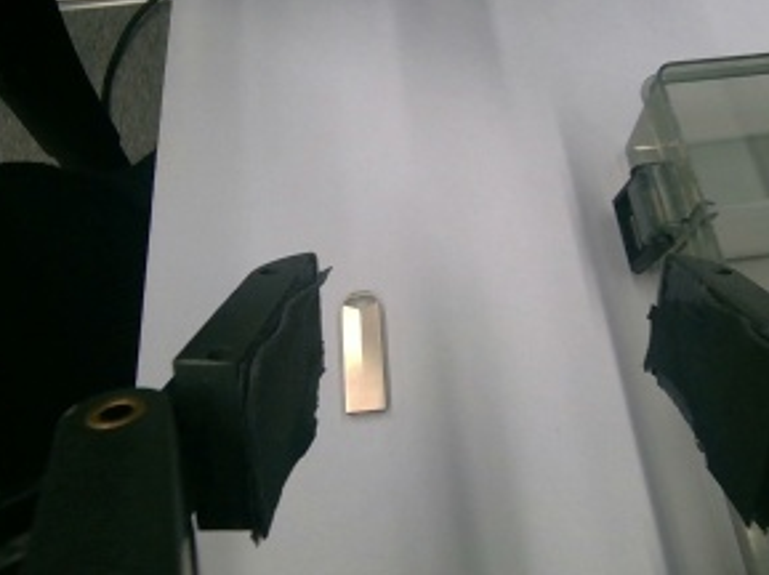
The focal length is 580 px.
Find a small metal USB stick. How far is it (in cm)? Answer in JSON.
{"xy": [363, 352], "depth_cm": 18.0}
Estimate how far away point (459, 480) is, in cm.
16.7
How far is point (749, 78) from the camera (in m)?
0.18
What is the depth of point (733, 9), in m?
0.23
